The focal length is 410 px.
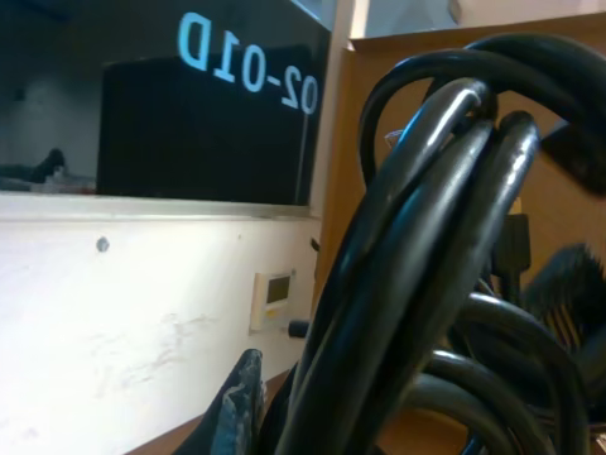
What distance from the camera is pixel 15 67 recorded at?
0.47 meters

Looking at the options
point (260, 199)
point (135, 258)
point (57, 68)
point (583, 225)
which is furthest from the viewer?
point (260, 199)

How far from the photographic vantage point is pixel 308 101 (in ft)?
3.19

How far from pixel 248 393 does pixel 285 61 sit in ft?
2.94

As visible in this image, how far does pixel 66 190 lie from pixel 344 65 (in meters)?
0.69

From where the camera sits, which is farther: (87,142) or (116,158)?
(116,158)

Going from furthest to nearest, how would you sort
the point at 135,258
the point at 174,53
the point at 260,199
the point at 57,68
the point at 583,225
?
the point at 260,199 > the point at 583,225 > the point at 174,53 > the point at 135,258 > the point at 57,68

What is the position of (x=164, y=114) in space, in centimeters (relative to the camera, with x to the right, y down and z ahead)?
(-22.0, -18.0, 64.7)

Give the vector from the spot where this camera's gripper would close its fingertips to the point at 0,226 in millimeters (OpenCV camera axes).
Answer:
(-330, -35, 345)

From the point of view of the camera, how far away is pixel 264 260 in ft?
2.78

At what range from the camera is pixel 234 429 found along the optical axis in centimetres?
6.0

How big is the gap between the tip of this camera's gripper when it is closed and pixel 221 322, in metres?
0.70

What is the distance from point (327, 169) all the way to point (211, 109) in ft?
1.22

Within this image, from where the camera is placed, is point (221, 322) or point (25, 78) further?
point (221, 322)

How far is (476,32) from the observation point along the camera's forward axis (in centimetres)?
78.1

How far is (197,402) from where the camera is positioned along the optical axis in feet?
2.45

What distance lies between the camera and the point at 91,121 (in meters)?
0.55

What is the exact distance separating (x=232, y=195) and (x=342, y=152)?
317 millimetres

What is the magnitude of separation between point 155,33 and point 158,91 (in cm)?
8.4

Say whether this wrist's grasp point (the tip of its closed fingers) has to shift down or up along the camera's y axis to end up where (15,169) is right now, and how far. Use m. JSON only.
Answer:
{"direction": "up", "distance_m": 0.103}

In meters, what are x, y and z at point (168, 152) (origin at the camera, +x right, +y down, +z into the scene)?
(-0.220, -0.123, 0.665)

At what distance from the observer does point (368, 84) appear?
94.1cm

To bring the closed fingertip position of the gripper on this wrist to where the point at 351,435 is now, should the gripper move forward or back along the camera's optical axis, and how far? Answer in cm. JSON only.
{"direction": "back", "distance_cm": 3.8}

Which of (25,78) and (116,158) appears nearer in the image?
(25,78)

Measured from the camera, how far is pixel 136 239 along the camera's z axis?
1.918 ft

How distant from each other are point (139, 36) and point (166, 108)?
0.11 m

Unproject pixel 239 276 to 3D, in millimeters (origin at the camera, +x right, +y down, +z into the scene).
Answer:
(-123, 93, 788)
